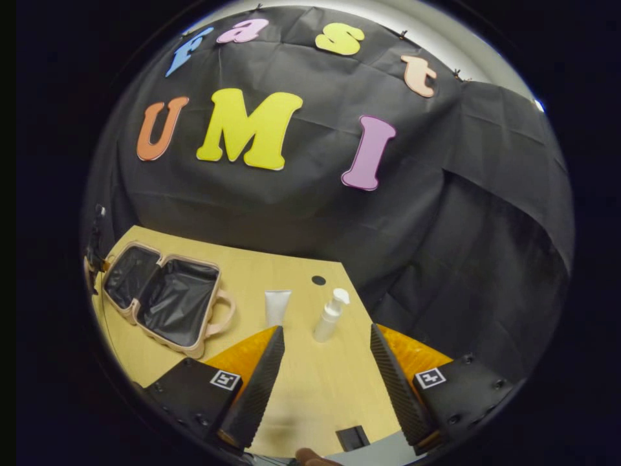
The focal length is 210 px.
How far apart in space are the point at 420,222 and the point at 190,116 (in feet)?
3.698

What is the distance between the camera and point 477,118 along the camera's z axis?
0.642 meters

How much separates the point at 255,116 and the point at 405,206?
76.7 cm

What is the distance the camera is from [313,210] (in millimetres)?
840

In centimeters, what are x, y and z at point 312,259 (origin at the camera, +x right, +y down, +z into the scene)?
(0.8, 13.4, 94.3)

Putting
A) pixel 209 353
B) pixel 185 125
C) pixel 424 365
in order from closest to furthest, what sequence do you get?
pixel 424 365 → pixel 209 353 → pixel 185 125

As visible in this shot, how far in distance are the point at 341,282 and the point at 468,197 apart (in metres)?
0.734

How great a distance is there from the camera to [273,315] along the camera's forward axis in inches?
17.29

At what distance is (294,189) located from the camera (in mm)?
787

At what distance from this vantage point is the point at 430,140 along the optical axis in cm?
77.3

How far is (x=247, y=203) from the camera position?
786mm

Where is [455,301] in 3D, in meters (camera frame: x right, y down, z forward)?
(0.665, 0.345, 0.766)

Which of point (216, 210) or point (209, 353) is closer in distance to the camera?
point (209, 353)

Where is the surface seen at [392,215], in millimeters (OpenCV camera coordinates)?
(370, -99, 917)

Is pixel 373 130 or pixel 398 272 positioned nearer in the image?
pixel 373 130

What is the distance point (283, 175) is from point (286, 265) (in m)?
0.394

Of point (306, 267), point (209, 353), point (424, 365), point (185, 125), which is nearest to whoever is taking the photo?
point (424, 365)

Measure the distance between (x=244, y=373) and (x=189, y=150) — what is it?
2.694 ft

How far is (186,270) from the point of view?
0.571 m

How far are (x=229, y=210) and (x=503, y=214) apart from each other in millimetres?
1119

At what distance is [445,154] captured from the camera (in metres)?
0.815

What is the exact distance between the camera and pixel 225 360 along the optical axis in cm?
8.7
